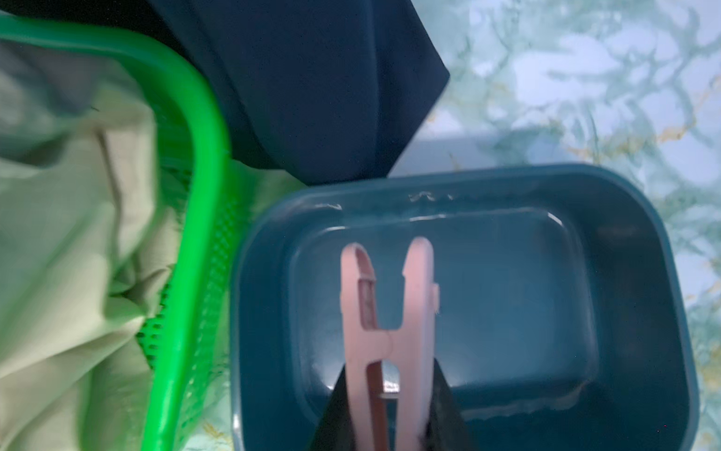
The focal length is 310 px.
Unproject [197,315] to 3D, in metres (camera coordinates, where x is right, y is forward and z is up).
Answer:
(-0.072, 0.146, -0.037)

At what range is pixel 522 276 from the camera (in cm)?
23.8

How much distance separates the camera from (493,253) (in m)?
0.24

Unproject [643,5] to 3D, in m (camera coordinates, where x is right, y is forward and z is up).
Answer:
(0.251, 0.249, 0.182)

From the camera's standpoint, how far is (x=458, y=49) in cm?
25.3

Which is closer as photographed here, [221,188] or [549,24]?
[221,188]

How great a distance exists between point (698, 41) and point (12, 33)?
1.533ft

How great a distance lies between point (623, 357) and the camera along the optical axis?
214 mm

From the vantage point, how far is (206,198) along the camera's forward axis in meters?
0.14

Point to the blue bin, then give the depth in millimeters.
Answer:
(629,312), 204 millimeters

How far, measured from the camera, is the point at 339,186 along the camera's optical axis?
0.18 m

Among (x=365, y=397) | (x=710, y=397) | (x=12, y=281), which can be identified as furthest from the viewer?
(x=710, y=397)

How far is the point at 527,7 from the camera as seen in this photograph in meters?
0.25

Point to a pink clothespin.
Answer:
(390, 337)

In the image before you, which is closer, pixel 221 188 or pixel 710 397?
pixel 221 188

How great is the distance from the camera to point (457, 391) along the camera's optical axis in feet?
0.77

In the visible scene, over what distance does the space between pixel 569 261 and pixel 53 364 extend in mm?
325

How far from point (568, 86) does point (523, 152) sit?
0.07 meters

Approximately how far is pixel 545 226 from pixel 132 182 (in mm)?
276
